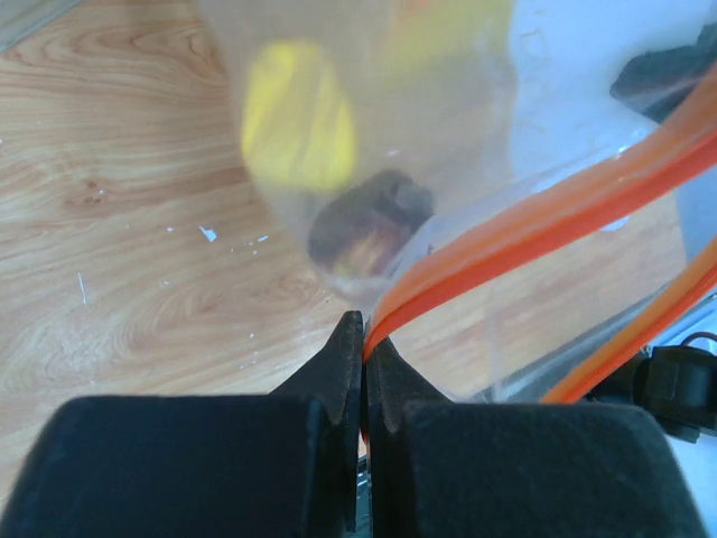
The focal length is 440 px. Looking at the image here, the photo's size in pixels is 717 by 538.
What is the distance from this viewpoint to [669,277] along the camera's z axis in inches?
24.05

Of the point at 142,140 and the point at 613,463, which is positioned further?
the point at 142,140

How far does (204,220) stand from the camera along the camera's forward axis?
13.28 inches

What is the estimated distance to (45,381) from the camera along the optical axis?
0.29m

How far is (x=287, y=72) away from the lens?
1.172 ft

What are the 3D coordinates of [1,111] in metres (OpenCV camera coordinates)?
(-0.238, -0.105, 0.283)

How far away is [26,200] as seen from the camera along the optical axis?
0.944 ft

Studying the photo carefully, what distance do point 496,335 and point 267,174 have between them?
28.7 centimetres

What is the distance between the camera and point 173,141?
32.8cm

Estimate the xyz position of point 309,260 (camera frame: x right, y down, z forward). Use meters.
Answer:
(-0.048, -0.010, 0.374)

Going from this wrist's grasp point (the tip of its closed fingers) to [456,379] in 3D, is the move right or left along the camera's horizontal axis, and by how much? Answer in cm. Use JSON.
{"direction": "right", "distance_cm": 9.3}

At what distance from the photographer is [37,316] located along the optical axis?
0.29 meters

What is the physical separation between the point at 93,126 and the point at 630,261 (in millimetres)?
610

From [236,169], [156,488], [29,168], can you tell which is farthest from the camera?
[236,169]

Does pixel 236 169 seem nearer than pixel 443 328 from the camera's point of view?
Yes

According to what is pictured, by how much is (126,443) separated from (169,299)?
1.052 feet

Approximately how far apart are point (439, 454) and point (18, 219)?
349 millimetres

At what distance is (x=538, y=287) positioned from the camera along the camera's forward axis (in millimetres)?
495

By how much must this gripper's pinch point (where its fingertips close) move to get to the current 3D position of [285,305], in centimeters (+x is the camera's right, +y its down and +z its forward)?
(-6.6, 0.9, 21.5)

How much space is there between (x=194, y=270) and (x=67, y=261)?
0.271 ft

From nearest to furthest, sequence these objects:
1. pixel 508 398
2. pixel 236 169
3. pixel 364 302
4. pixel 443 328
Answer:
pixel 236 169, pixel 364 302, pixel 443 328, pixel 508 398

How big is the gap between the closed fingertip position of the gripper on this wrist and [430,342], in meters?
0.29

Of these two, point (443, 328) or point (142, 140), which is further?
point (443, 328)

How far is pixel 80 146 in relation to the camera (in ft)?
0.99

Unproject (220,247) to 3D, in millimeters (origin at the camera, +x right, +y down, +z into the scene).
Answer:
(-114, -20, 342)

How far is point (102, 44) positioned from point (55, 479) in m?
0.37

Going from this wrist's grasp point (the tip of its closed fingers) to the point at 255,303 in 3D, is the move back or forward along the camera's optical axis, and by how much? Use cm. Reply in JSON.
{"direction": "forward", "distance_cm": 20.5}
